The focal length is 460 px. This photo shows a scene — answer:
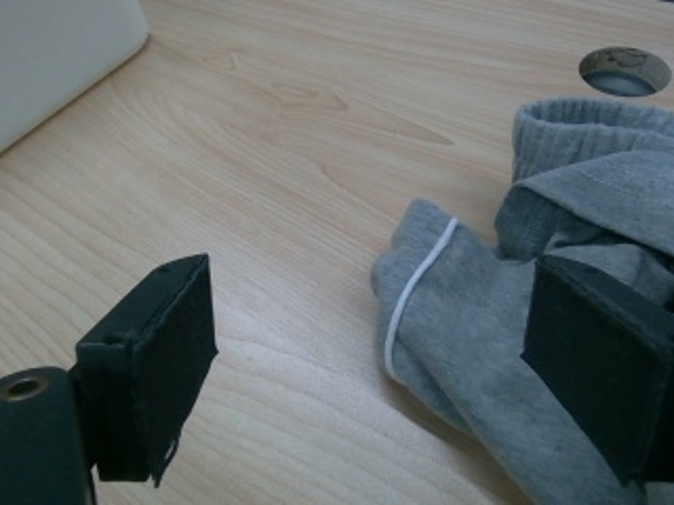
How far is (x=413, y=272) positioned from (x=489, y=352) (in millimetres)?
39

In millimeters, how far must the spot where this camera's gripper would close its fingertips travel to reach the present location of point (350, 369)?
93

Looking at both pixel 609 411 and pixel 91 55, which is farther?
pixel 91 55

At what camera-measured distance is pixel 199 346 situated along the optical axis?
88mm

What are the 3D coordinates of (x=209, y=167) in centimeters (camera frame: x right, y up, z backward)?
(-7.7, 5.2, -27.5)

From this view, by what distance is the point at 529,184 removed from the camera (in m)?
0.17

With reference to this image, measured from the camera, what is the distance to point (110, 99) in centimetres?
32.9

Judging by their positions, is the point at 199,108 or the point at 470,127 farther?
the point at 199,108

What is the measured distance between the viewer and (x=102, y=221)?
261 millimetres

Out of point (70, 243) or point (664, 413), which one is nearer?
point (664, 413)

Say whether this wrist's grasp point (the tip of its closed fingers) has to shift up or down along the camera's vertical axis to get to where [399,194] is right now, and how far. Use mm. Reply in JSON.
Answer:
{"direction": "up", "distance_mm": 37}

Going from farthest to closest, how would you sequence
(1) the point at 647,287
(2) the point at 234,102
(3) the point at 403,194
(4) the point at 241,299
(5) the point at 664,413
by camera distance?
(2) the point at 234,102
(3) the point at 403,194
(4) the point at 241,299
(1) the point at 647,287
(5) the point at 664,413

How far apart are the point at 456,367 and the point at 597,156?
9.3 cm

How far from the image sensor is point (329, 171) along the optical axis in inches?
10.30

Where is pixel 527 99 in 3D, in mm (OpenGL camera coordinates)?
(114, 91, -274)

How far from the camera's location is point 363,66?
0.31 m

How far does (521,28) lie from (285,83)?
0.17 meters

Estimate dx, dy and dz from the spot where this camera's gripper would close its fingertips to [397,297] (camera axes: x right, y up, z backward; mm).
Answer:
(14, -10, -55)

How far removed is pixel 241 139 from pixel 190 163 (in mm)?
34

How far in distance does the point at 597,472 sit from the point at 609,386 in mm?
87

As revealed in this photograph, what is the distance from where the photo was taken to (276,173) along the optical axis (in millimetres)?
265

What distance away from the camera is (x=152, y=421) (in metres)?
0.07

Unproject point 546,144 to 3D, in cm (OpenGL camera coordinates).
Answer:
(8.0, 4.2, -17.6)

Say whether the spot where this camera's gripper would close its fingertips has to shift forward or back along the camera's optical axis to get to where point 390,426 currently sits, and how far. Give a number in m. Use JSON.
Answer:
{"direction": "forward", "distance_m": 0.068}

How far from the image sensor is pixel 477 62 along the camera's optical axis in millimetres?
300

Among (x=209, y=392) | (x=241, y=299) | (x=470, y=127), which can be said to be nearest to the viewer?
(x=209, y=392)

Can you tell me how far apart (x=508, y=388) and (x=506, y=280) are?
45 millimetres
